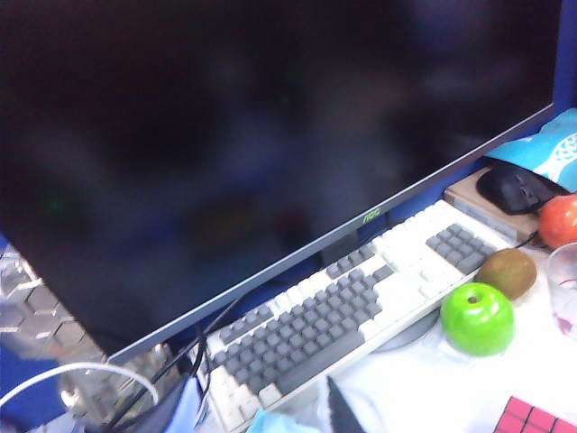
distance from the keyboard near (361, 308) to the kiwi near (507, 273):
0.180 m
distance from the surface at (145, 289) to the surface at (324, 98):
0.232 m
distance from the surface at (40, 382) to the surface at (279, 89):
0.483 m
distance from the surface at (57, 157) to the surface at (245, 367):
0.332 m
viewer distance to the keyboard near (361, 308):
0.529 m
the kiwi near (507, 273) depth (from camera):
0.493 m
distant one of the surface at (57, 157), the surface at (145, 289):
the surface at (145, 289)
